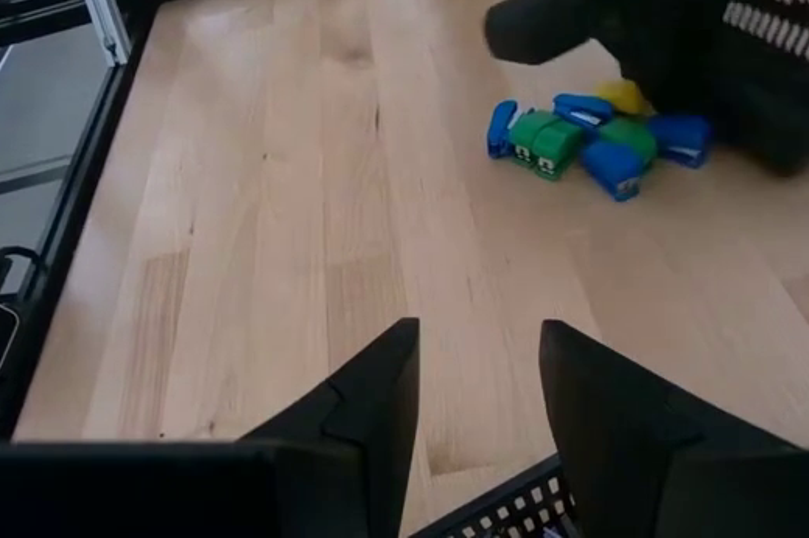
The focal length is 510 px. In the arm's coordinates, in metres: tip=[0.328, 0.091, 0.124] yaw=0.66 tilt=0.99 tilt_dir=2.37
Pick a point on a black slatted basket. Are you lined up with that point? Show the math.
Black slatted basket: at (528, 506)
Spot straight below the gripper: (529, 480)
Error right in the picture ≈ 0.001 m
Error up in the picture ≈ -0.017 m
Picture right, in the arm's axes = (cos(yaw), sin(yaw)) = (cos(0.66), sin(0.66)) = (0.790, 0.613)
Picture up, in the arm's axes = (-sin(yaw), cos(yaw)) = (-0.613, 0.790)
Move = error right × picture right + error up × picture up = 0.001 × (0.790, 0.613) + (-0.017) × (-0.613, 0.790) = (0.011, -0.013) m
New position = tip + move = (0.328, 0.091) + (0.011, -0.013) = (0.339, 0.078) m
Length of the move = √(0.011² + (-0.013)²) = 0.017 m
Lined up (within 0.02 m)? 0.017 < 0.02, so yes
